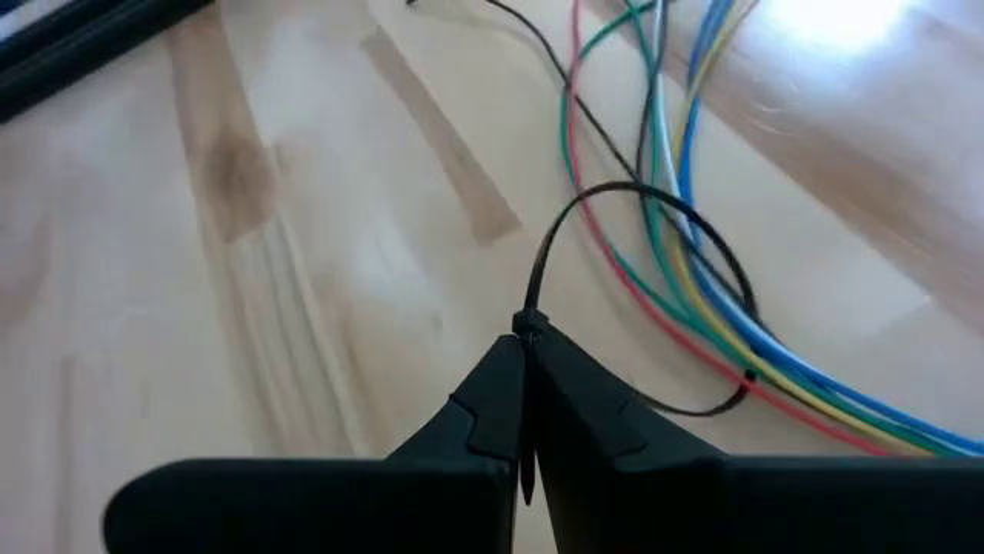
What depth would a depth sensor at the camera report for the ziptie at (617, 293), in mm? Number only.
185
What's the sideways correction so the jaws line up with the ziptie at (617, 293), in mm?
right 36
